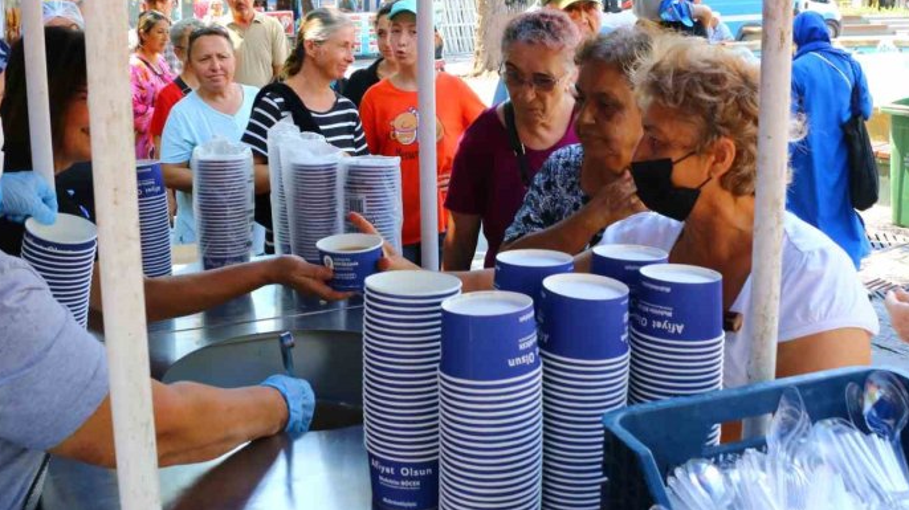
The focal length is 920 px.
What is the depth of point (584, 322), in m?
1.335
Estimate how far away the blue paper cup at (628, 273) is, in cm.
158.4
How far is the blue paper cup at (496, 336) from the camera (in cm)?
125.4
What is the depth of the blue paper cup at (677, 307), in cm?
137.3
